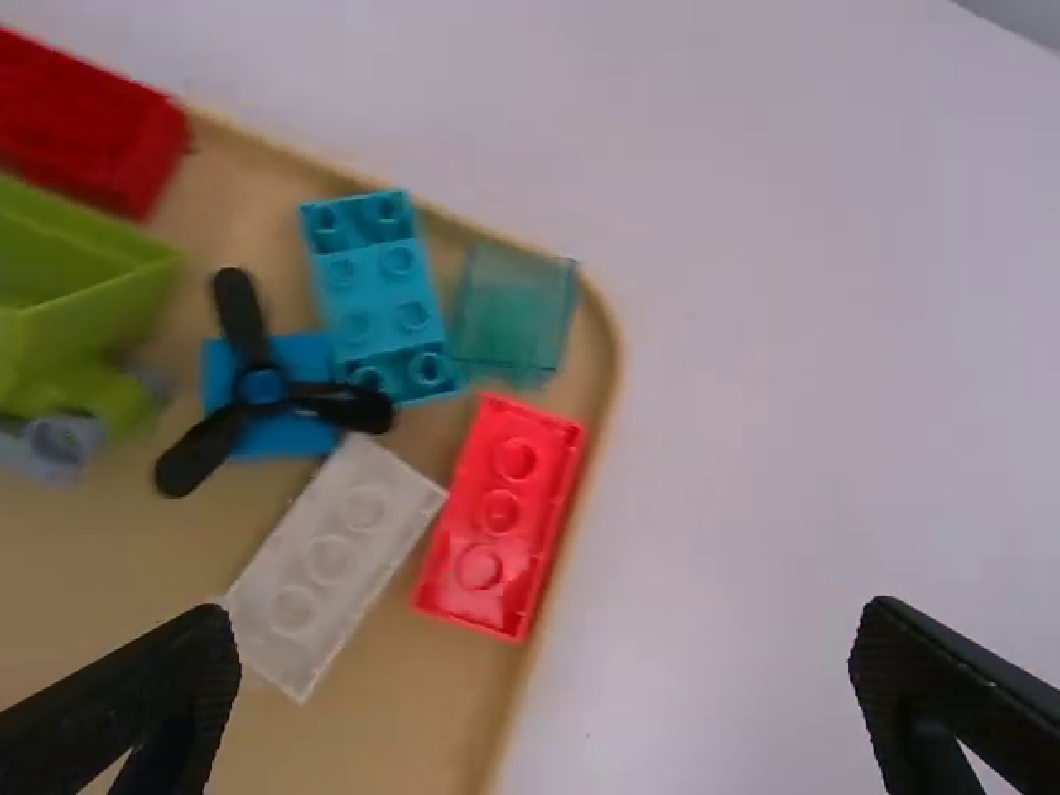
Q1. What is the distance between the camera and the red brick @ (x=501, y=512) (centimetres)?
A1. 18.6 centimetres

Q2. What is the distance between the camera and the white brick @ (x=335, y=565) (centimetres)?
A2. 17.3 centimetres

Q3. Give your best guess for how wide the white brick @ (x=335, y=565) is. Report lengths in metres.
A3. 0.033 metres

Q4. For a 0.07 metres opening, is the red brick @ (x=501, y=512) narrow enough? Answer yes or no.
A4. yes

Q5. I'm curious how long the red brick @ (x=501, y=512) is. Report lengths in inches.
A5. 2.5 inches

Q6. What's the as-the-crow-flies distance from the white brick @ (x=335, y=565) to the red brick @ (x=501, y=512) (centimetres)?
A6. 4.7 centimetres

